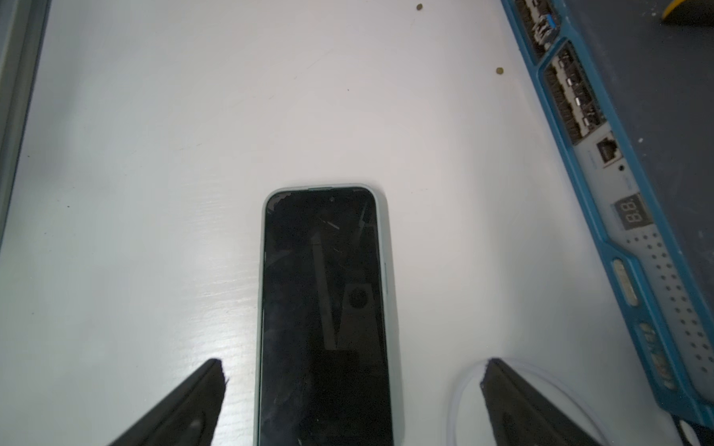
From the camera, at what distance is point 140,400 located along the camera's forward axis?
0.15 meters

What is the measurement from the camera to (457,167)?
0.19m

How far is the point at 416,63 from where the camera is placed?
21.1 cm

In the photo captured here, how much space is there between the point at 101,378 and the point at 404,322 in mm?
178

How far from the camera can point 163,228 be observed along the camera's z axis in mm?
176

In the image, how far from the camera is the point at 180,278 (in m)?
0.17

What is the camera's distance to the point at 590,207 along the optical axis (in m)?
0.17

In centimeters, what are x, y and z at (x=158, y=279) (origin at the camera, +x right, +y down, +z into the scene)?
(-12.5, 3.3, 16.7)

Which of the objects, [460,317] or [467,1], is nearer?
[460,317]

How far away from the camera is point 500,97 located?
0.670 ft

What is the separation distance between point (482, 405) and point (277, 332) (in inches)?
4.74

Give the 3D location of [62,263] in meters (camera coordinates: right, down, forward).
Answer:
(-0.190, 0.024, 0.169)

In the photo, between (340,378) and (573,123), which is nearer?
(340,378)

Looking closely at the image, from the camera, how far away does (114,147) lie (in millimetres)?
191

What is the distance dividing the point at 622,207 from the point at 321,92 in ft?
0.67

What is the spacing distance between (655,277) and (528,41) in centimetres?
17.0

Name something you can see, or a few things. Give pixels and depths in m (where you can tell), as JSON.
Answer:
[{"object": "white bench", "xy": [142, 150], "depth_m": 0.190}, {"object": "phone", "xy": [324, 294], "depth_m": 0.156}, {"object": "white cable", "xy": [456, 393]}]

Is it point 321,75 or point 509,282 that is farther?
point 321,75
